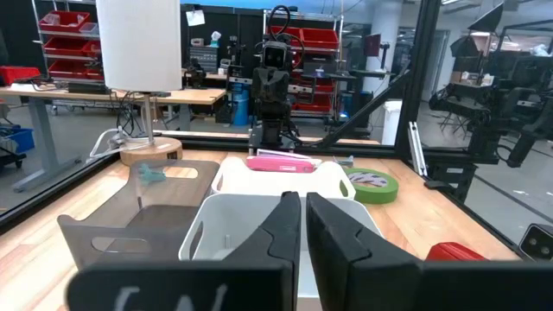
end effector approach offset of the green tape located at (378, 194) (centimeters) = 36.8
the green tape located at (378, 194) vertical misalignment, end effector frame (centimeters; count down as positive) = 18.4
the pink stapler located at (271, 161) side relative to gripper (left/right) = left
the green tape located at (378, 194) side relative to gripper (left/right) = right
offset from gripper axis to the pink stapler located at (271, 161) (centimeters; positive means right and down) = (-2.4, 11.8)
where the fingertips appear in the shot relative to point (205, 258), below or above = above
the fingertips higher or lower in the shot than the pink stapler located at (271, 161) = lower
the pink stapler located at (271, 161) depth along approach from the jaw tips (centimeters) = 36.8
